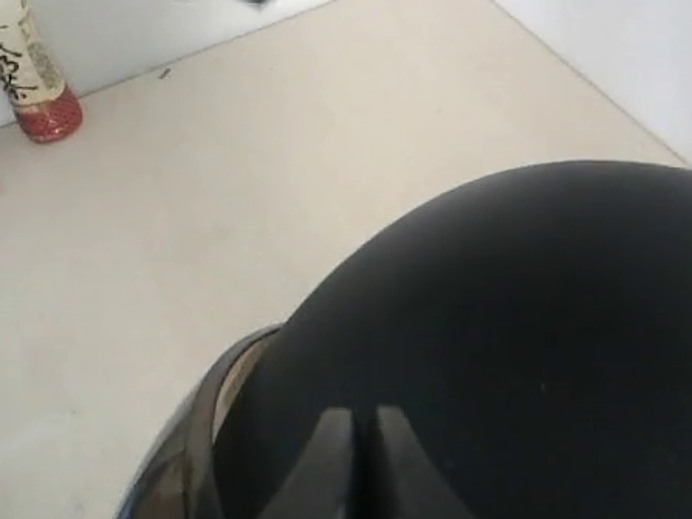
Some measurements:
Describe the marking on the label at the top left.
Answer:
dark handwritten-style characters
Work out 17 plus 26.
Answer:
43
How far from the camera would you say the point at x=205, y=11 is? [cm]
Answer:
98.4
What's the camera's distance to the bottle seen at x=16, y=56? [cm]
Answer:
89.0
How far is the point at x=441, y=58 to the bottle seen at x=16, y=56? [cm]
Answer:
49.9
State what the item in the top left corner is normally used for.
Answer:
It is normally used to hold a liquid, sauce or seasoning.
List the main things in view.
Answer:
bottle, large black rounded object, pale surface, white walls
